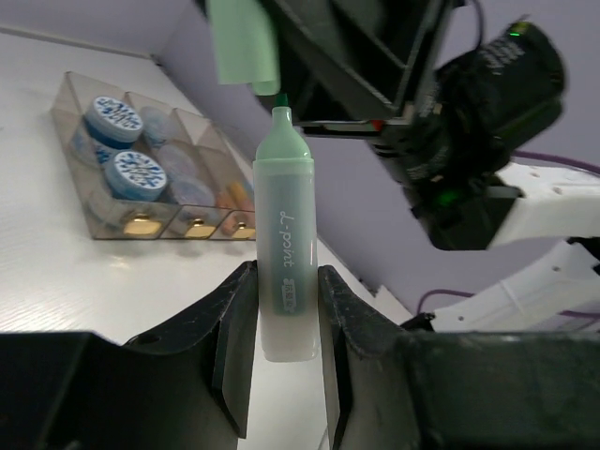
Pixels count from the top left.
Please tell me the depth of the spot at (490,43) as seen from the camera. Answer in inches. A rough figure will do. 9
Please tell me the depth of the spot at (423,254) as seen from the camera. Answer in inches. A rough figure will do. 30
Please tell me the depth of the spot at (530,308) as seen from the camera. Answer in inches. A rough figure will do. 17
Please tell me the depth of the spot at (519,217) as seen from the camera. Answer in inches. A rough figure will do. 12
Please tell me the depth of the spot at (419,134) as seen from the camera. Answer in inches. A rough figure will do. 9
Please tell me the depth of the spot at (175,257) as seen from the camera. Answer in inches. A rough figure will do. 18
